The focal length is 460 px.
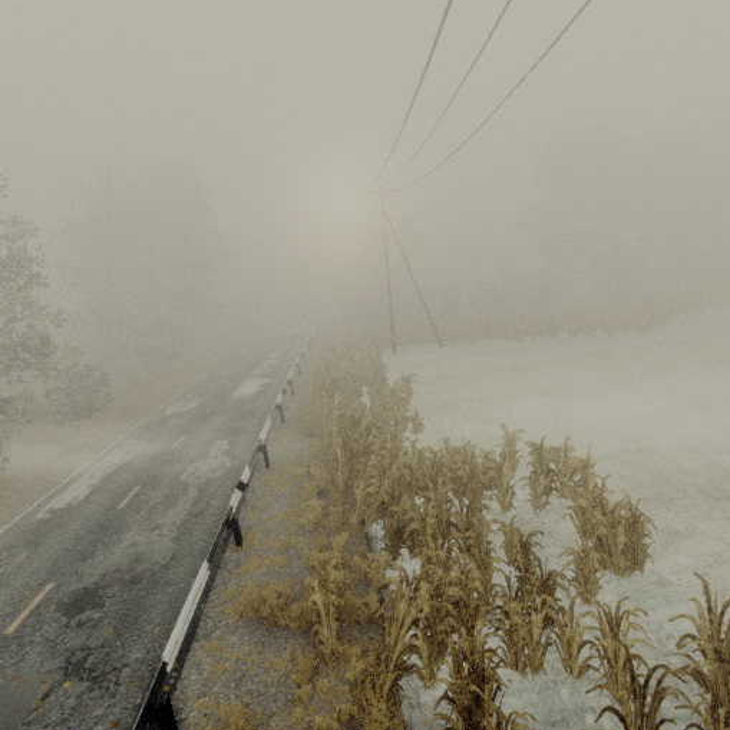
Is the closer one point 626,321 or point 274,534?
point 274,534

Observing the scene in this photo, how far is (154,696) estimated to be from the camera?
6.93 meters

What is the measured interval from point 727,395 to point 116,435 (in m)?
27.7

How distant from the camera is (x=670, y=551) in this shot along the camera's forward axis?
32.6 feet

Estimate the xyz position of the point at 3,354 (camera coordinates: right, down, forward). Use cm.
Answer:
(-1561, -46, 2037)

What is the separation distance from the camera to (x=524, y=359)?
93.7 ft

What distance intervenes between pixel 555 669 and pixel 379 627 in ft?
10.1

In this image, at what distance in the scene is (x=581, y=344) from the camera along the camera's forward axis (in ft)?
97.3

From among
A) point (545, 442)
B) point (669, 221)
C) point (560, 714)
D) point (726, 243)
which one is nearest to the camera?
point (560, 714)

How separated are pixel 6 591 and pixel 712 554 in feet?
51.9

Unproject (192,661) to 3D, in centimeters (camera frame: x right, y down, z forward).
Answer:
(-304, 526, 845)

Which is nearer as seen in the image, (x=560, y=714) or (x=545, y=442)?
(x=560, y=714)

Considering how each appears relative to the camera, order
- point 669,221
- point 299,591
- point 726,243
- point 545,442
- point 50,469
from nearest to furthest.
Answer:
1. point 299,591
2. point 545,442
3. point 50,469
4. point 726,243
5. point 669,221

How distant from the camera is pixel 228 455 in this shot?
17.9 metres

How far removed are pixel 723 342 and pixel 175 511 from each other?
2886 cm

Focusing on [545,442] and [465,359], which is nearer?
[545,442]

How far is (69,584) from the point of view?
1101 cm

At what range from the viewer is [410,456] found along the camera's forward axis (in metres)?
13.5

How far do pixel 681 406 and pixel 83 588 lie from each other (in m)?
20.2

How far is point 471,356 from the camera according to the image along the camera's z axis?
104ft
